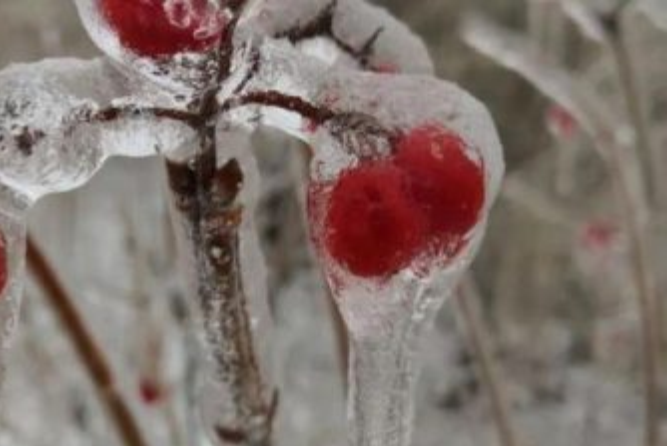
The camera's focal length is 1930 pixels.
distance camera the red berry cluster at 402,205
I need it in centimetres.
~14.0cm.
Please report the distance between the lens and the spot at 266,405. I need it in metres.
~0.179m.
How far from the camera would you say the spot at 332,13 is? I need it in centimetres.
~16.1cm.
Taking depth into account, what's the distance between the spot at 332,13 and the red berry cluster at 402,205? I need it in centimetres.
~2.7cm.
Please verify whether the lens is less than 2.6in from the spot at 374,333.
No.
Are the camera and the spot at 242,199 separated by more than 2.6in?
Yes.
